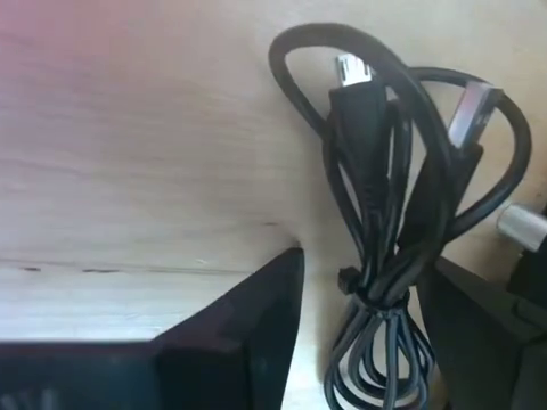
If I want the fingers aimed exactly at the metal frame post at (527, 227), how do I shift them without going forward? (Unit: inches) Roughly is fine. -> Right: 2 inches, then up: 0 inches.
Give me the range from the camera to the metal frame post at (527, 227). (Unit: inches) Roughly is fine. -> 5 inches.
